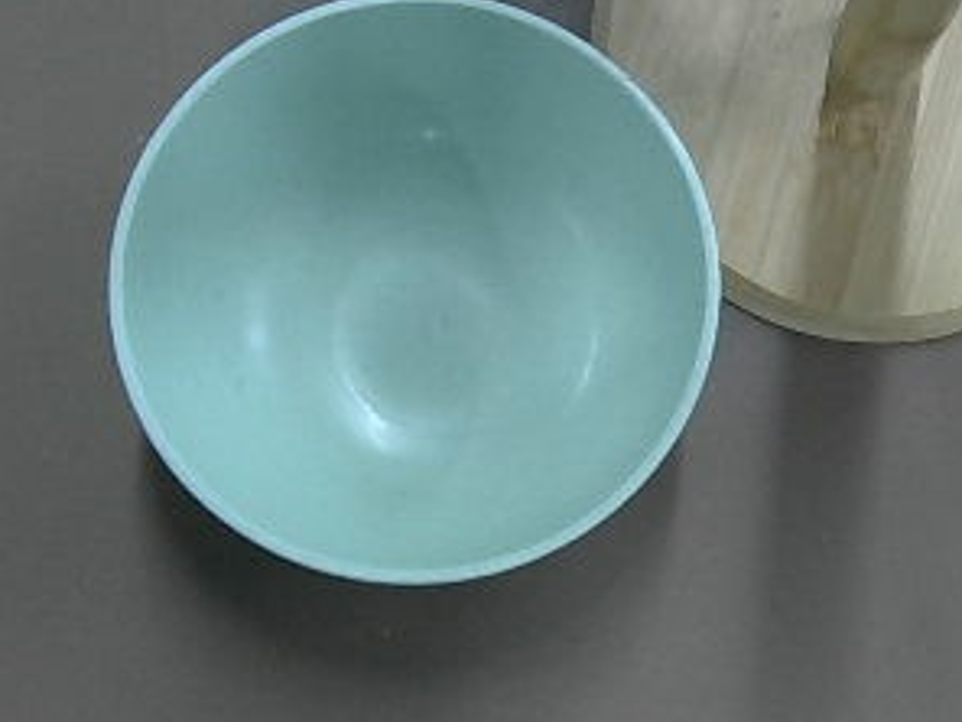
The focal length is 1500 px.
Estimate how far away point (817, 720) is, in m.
0.386
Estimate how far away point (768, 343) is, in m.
0.398
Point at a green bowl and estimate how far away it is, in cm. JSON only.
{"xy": [420, 281], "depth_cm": 38.6}
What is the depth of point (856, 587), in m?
0.391
